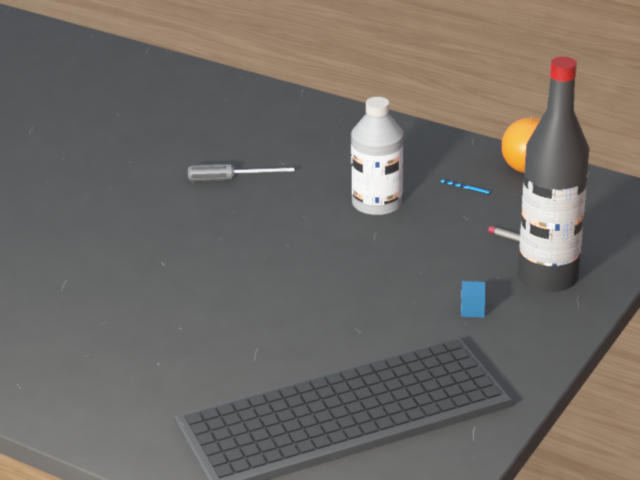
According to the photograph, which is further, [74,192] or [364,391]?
[74,192]

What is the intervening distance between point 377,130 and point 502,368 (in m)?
0.393

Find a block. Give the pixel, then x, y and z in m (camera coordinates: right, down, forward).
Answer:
(473,299), at (0.186, 0.072, 1.999)

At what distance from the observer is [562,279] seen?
6.714ft

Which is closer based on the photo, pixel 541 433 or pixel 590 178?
pixel 541 433

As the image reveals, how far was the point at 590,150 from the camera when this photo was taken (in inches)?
146.45

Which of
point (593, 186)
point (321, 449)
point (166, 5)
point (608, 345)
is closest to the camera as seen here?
point (321, 449)

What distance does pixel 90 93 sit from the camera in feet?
8.216

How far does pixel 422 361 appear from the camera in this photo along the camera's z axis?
191.6 cm

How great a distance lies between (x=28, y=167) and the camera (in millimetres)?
2326

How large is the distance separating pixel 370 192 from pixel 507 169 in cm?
22.6

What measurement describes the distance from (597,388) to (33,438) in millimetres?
1437

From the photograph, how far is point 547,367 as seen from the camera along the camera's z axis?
6.328ft

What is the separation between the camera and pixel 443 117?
3856 mm

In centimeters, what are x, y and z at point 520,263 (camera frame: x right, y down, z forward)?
(25.1, 2.9, 206.7)

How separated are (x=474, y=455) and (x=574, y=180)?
0.374 metres

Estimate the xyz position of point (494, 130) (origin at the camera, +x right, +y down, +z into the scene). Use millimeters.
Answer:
(402, -252, 3802)

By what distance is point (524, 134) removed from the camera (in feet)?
7.377
